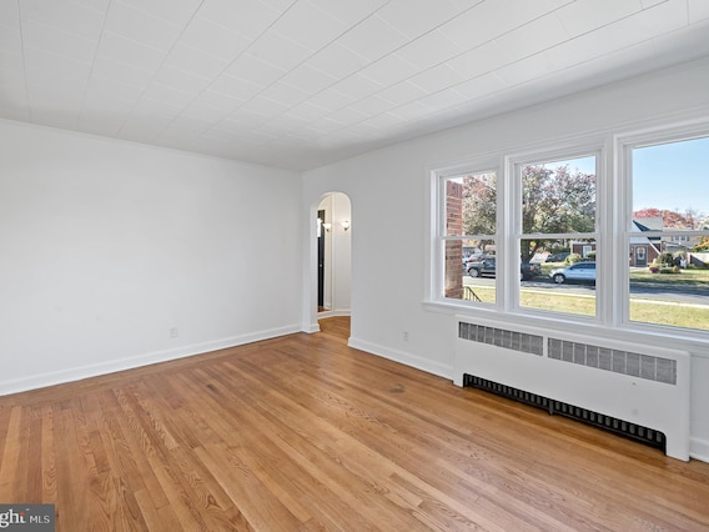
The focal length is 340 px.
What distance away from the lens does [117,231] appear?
4.05 meters

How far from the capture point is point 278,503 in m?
1.92

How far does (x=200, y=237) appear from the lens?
184 inches

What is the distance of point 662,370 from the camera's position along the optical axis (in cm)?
229

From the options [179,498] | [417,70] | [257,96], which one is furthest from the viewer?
[257,96]

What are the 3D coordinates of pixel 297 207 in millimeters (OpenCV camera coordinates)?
(-933, -965, 5747)

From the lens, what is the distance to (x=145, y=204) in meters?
4.23

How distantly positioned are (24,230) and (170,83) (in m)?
2.30

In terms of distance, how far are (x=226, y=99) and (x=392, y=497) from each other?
3.18 meters

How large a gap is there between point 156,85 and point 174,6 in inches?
41.7

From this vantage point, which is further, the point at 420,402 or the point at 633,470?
the point at 420,402

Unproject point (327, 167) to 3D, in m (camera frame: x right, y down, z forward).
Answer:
(-0.40, -1.49, 5.25)

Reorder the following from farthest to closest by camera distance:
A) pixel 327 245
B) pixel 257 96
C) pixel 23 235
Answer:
pixel 327 245 > pixel 23 235 > pixel 257 96

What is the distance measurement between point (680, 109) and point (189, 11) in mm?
3163

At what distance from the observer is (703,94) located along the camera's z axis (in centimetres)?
219

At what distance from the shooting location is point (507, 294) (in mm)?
3313

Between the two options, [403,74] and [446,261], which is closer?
[403,74]

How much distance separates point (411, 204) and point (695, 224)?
2502 millimetres

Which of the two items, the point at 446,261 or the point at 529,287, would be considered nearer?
the point at 529,287

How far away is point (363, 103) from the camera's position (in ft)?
9.81

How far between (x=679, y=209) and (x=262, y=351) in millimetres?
4573

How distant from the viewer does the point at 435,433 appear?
102 inches

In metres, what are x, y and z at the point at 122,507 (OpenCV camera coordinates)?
(-1.26, 1.31, 1.92)
